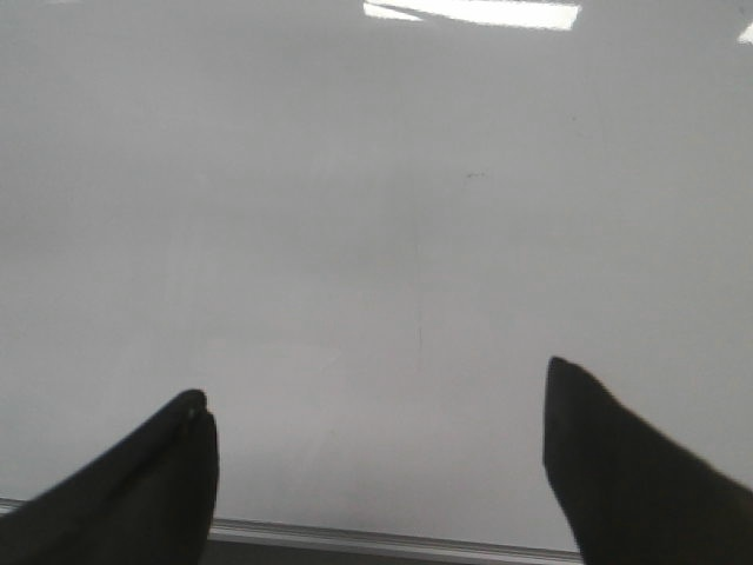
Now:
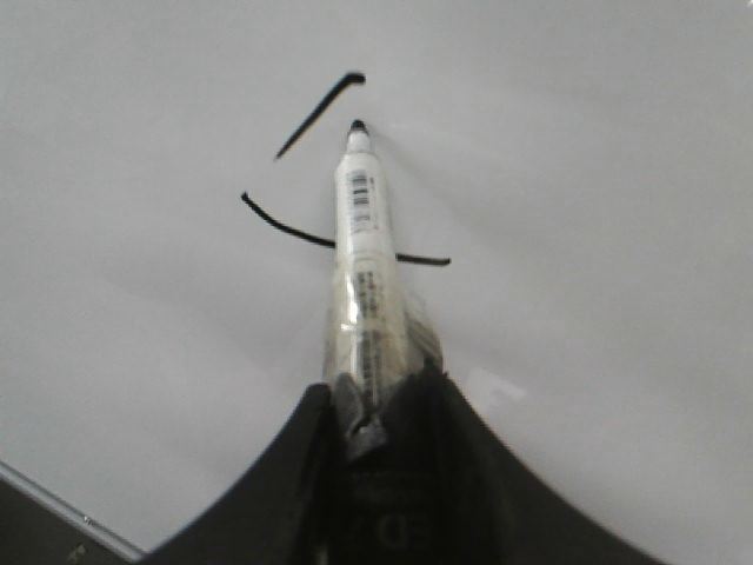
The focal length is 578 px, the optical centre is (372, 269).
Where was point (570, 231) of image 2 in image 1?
[118, 41]
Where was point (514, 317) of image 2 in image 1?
[116, 113]
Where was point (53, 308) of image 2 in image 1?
out of view
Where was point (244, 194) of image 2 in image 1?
out of view
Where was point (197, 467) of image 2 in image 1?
out of view
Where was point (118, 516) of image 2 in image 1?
out of view
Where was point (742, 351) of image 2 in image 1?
[232, 82]
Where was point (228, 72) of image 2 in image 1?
out of view
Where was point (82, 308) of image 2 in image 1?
out of view
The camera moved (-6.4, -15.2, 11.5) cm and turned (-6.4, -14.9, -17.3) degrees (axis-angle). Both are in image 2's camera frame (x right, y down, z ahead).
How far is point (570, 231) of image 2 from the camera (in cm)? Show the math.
In image 1: (118, 41)
Lens distortion: small
Corrected for the turn = (118, 41) rotated by (6.4, 14.9, 17.3) degrees = (357, -64)
Disparity in y = -64 - 231 = -295 px
Pixels from centre = -64 - 269 = -333 px
Depth = (focal length * move down - pixels from centre * move ahead) / disparity = (578 * (-15.2) - (-333) * 11.5) / (-295) = (-8785.6 - (-3829.5)) / (-295) = -4956.1 / (-295) = 16.8 cm
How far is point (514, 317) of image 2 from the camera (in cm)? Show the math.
In image 1: (116, 113)
Lens distortion: small
Corrected for the turn = (116, 113) rotated by (6.4, 14.9, 17.3) degrees = (336, 8)
Disparity in y = 8 - 317 = -309 px
Pixels from centre = 8 - 269 = -261 px
Depth = (focal length * move down - pixels from centre * move ahead) / disparity = (578 * (-15.2) - (-261) * 11.5) / (-309) = (-8785.6 - (-3001.5)) / (-309) = -5784.1 / (-309) = 18.7 cm
